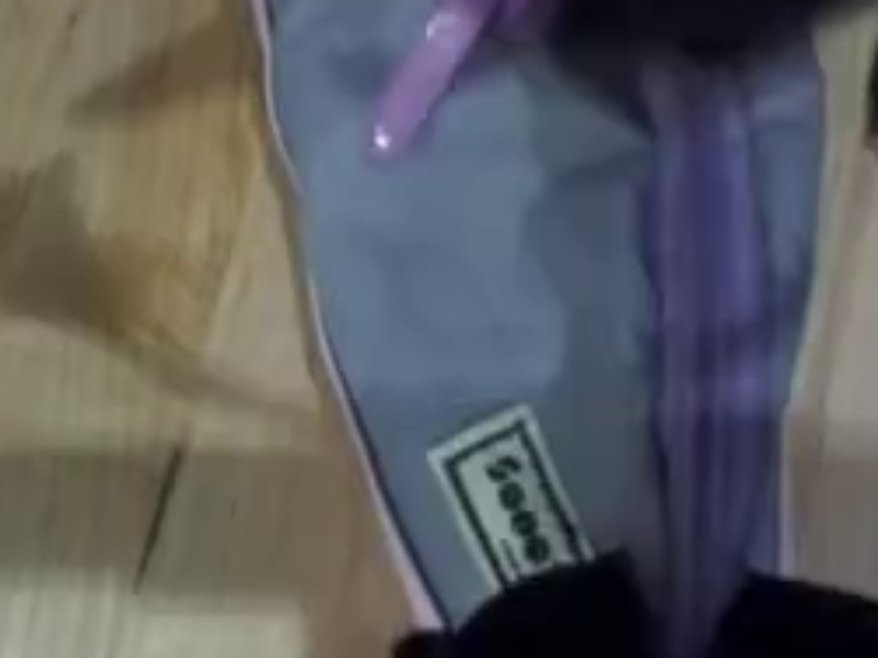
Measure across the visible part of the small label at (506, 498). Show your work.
Physical size ≈ 1.8 cm
Edge pixels: (456, 520), (559, 476)
Apparent size = √((559 - 456)² + (520 - 476)²) = 112 px
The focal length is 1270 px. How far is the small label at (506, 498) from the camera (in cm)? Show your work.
Depth = focal length · physical size / apparent size = 1270 · 1.8 / 112 = 20.4 cm
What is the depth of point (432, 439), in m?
0.204
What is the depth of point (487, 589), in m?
0.201
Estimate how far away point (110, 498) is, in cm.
26.8
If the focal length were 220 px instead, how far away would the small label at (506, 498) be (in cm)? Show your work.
Depth = focal length · physical size / apparent size = 220 · 1.8 / 112 = 3.5 cm
